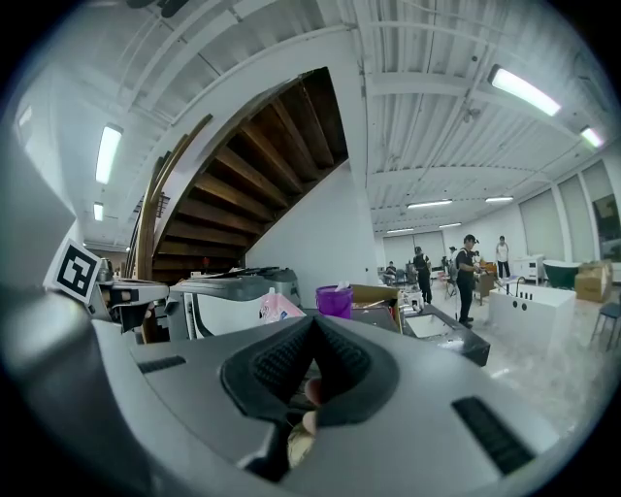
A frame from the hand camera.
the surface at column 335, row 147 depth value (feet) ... 5
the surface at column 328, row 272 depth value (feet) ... 6
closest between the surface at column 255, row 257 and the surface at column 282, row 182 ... surface at column 282, row 182
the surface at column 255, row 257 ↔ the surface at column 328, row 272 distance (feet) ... 3
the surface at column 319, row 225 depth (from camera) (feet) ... 6
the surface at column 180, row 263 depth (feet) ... 4
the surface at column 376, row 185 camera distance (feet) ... 8
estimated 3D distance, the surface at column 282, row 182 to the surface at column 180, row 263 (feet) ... 5
